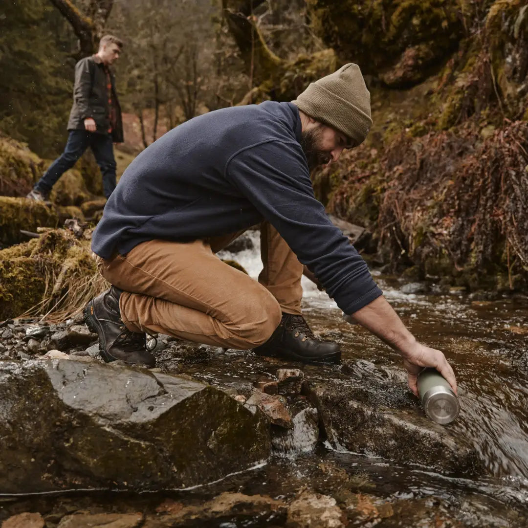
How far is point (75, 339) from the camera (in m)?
3.721
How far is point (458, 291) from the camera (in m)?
6.027
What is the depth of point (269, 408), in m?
2.658
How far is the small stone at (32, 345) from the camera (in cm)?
360.9
